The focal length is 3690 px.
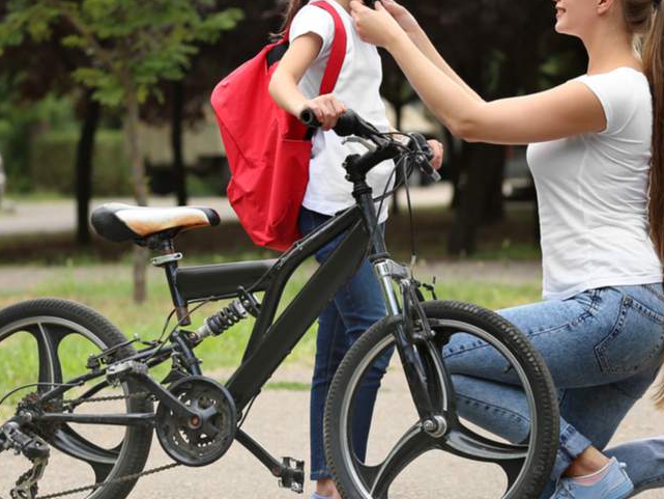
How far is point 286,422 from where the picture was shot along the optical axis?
15.1 m

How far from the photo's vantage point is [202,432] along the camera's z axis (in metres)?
9.94

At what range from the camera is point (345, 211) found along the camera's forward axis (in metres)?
9.77

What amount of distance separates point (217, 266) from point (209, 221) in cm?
18

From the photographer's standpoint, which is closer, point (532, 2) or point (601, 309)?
point (601, 309)

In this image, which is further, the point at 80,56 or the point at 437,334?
the point at 80,56

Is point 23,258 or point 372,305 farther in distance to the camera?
point 23,258

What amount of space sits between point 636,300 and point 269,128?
3.55ft

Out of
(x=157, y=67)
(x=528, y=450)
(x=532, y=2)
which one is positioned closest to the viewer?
(x=528, y=450)

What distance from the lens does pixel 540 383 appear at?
9.25m

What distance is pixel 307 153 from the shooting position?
9.90 metres

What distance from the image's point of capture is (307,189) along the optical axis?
10007 millimetres

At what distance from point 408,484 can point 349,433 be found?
1742mm

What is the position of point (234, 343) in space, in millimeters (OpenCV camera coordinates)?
(-359, 348, 13621)

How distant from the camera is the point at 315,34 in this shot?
970cm

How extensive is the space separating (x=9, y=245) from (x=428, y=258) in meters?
11.4

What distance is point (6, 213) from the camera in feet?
239

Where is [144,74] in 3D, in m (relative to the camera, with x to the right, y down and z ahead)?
(-1.33, -1.24, 26.13)

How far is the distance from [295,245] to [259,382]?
451mm

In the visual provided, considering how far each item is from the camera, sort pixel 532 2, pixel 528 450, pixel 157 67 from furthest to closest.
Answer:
1. pixel 532 2
2. pixel 157 67
3. pixel 528 450

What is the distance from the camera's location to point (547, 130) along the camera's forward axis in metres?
9.79

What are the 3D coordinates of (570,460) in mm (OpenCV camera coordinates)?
(651, 575, 10085)

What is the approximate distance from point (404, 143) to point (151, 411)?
121 cm
